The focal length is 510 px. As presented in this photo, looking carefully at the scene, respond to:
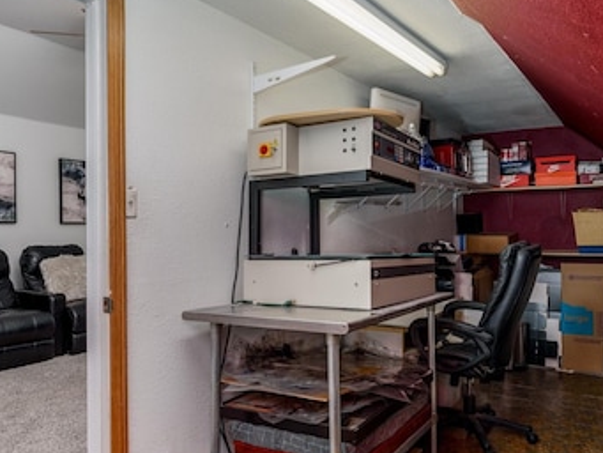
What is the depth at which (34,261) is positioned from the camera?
5446mm

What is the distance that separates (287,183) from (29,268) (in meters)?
4.18

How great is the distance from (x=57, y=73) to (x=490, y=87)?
3.61 metres

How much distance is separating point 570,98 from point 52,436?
342cm

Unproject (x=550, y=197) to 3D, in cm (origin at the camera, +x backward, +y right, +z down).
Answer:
(-464, 234, -27)

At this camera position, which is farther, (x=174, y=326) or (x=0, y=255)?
(x=0, y=255)

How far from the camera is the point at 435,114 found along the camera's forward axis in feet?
13.5

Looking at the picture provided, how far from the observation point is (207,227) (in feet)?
7.42

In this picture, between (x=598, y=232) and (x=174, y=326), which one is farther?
(x=598, y=232)

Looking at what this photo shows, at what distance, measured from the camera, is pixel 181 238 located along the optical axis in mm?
2143

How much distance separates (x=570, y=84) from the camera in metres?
2.16

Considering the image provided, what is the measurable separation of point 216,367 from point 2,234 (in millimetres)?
4340

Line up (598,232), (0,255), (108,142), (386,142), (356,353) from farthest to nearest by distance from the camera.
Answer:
(0,255) → (598,232) → (356,353) → (386,142) → (108,142)

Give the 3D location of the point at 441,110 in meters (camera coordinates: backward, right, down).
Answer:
(-3.99, 1.12, -0.92)

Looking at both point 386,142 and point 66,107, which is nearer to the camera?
point 386,142

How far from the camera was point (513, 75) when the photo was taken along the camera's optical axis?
9.92 feet

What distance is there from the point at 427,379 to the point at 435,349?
0.97 feet

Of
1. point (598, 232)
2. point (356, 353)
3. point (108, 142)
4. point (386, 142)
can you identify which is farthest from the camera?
point (598, 232)

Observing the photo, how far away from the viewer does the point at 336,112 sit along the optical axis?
6.71 ft

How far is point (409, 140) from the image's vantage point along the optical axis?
96.4 inches

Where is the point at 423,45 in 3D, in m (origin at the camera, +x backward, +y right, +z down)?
(-2.49, 0.61, -0.90)

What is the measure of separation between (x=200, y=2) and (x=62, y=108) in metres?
3.75

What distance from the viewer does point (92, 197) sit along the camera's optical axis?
1881mm
